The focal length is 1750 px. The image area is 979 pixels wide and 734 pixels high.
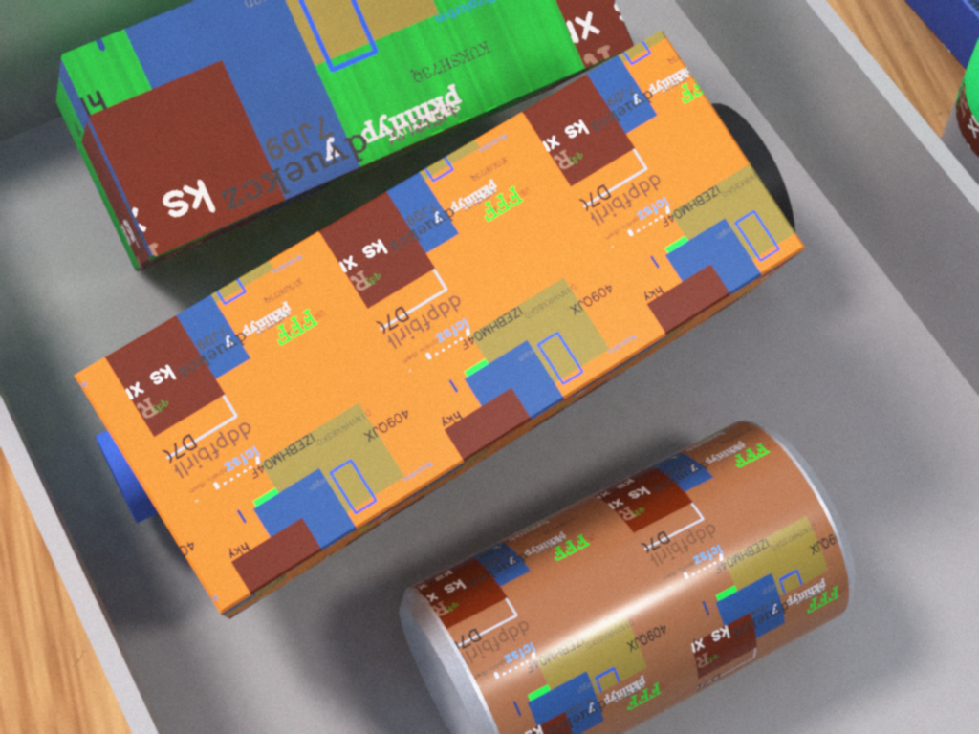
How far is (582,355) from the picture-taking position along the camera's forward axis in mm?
472

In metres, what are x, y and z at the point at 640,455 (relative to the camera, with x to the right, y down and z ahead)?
(0.050, 0.029, 0.580)

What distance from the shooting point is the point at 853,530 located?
0.568 m

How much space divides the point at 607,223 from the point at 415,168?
0.562 ft

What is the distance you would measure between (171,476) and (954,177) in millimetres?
261

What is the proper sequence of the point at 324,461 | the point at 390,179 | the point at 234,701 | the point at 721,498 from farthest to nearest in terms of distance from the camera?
the point at 390,179 → the point at 234,701 → the point at 721,498 → the point at 324,461

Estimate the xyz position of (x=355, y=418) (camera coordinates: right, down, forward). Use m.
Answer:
(-0.035, 0.014, 0.462)

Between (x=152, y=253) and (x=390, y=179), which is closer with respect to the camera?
(x=152, y=253)

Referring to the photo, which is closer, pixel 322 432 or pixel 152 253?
pixel 322 432

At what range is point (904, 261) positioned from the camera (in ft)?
1.960

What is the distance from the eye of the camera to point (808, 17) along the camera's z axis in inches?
23.02

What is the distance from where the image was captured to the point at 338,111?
54.0cm

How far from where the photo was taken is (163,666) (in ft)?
1.788

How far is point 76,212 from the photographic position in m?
0.626

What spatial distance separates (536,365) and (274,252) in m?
0.177

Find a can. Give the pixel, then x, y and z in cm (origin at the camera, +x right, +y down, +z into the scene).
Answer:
(635, 593), at (4.1, 6.3, 48.8)

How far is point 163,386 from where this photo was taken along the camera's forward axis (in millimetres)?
458

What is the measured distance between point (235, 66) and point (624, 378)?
0.550 ft
